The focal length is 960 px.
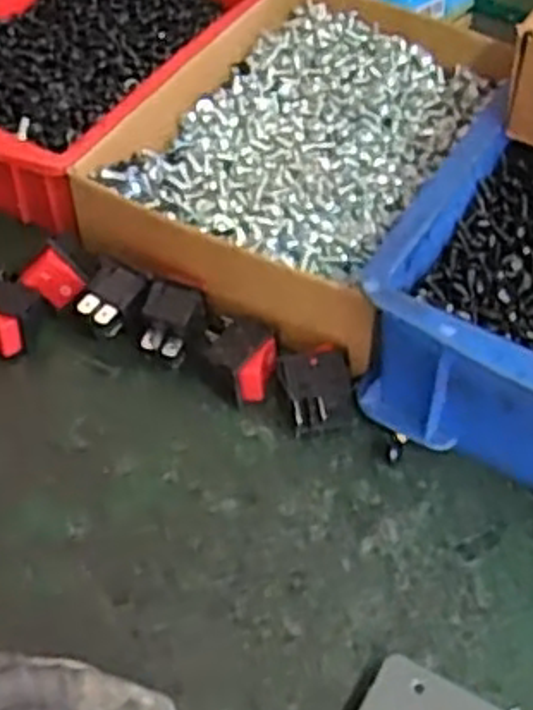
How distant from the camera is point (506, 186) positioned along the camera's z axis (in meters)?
0.434

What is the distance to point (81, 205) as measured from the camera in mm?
451

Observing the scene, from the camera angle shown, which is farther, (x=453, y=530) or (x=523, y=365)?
(x=453, y=530)

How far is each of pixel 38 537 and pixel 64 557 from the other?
15 mm

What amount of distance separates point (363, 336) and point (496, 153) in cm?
10.8

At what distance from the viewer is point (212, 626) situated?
370 mm

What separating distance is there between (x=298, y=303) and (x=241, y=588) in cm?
11.8

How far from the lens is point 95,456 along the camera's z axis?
0.417 m

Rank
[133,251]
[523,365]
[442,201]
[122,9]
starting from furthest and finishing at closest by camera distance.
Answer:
1. [122,9]
2. [133,251]
3. [442,201]
4. [523,365]

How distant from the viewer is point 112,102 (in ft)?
1.545

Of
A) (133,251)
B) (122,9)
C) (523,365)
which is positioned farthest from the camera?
(122,9)

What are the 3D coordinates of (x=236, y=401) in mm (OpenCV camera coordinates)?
(-13, 20, 431)

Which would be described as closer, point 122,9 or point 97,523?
point 97,523

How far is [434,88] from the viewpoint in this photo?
1.727ft

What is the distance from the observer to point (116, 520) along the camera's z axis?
0.397 meters

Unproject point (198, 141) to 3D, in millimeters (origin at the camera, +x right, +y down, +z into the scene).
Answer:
(-35, -110, 489)

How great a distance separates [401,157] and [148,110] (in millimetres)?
135

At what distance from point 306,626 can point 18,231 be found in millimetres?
248

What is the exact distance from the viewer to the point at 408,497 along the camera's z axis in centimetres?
40.3

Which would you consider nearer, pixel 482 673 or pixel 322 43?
pixel 482 673

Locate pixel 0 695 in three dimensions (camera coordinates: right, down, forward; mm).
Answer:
(-81, 104, 319)

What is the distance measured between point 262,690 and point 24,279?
0.680 ft

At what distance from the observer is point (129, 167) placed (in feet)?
1.511
